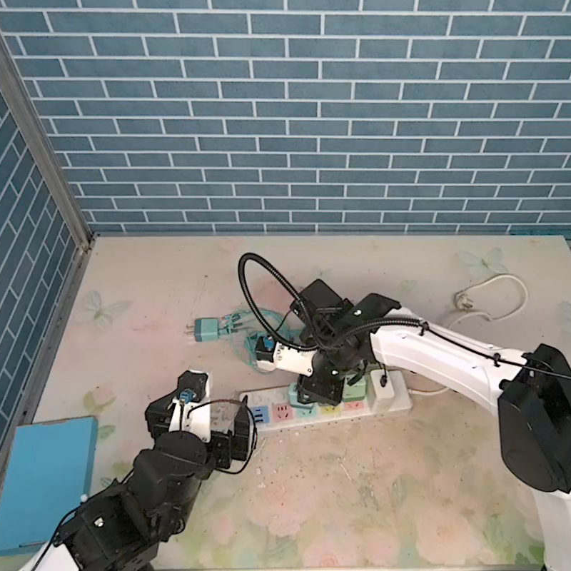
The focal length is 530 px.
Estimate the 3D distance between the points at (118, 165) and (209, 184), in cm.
19.4
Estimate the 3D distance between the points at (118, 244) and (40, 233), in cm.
18.4
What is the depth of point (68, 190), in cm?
116.5
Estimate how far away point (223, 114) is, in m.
1.042
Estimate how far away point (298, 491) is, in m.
0.864
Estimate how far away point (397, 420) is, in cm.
94.4
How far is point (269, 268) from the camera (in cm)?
72.8
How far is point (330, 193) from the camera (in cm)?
119.1
